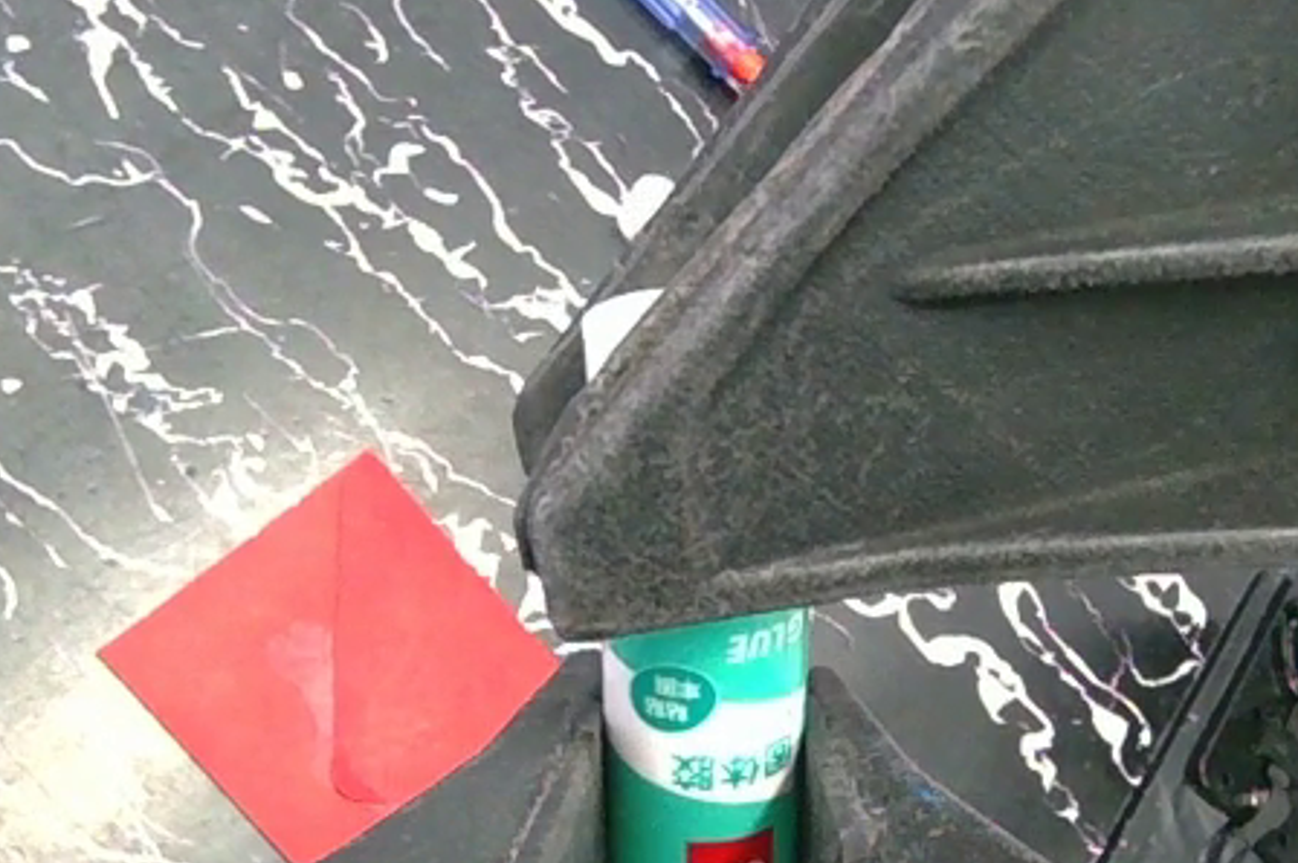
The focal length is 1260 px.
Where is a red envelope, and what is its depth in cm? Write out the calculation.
Location: (340, 661)
Edge pixels: (210, 771), (455, 555)
Apparent size = √((455 - 210)² + (771 - 555)²) = 327 px
True size ≈ 10.6 cm
Distance from the camera = focal length × true size / apparent size = 1260 × 10.6 / 327 = 40.8 cm
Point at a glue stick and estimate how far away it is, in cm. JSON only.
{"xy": [705, 679], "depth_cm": 11.0}
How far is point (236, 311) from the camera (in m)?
0.43
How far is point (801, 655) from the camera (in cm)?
11.5
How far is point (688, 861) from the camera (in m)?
0.12
